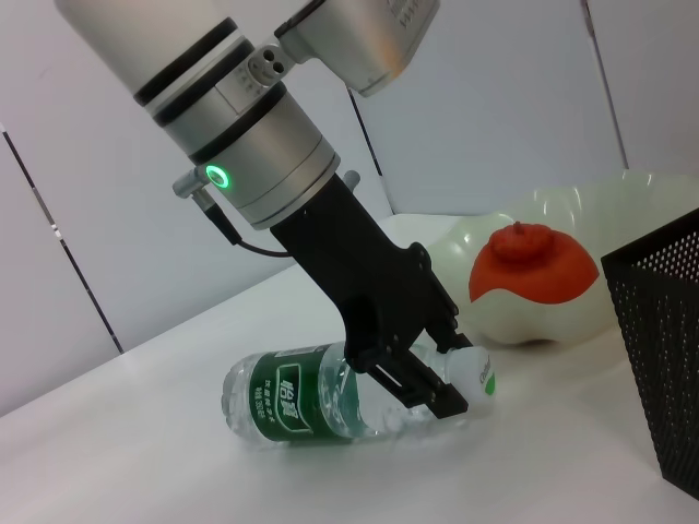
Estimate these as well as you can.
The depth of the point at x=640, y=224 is 50.1 cm.
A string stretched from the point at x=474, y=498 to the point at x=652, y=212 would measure 27.1 cm.
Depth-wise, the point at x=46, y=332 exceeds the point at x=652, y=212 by 28.1 cm.
